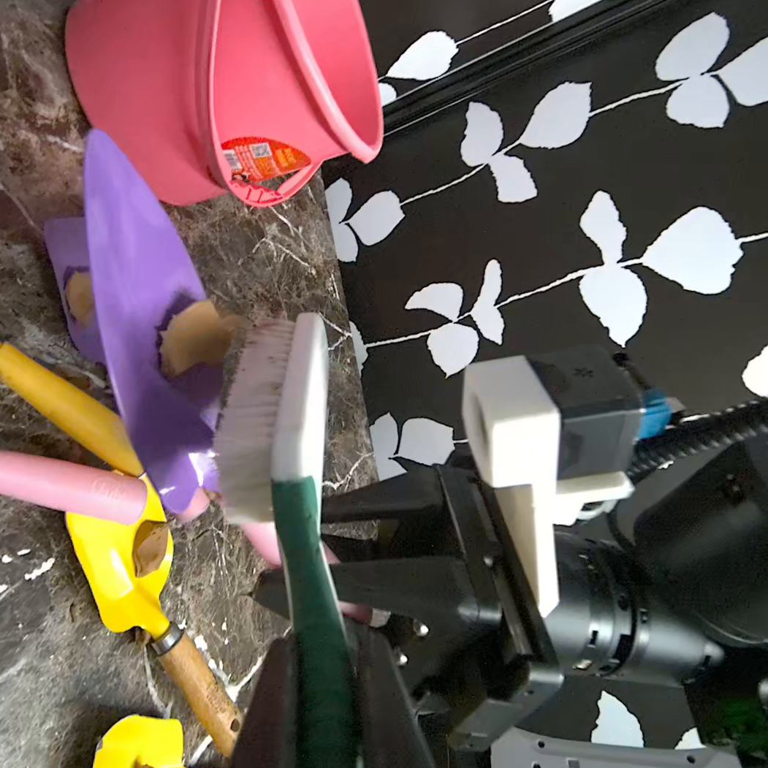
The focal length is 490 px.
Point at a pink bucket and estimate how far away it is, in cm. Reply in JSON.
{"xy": [218, 52], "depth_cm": 29.4}
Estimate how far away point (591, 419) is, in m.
0.147
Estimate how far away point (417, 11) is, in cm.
62.7
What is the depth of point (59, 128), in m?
0.339
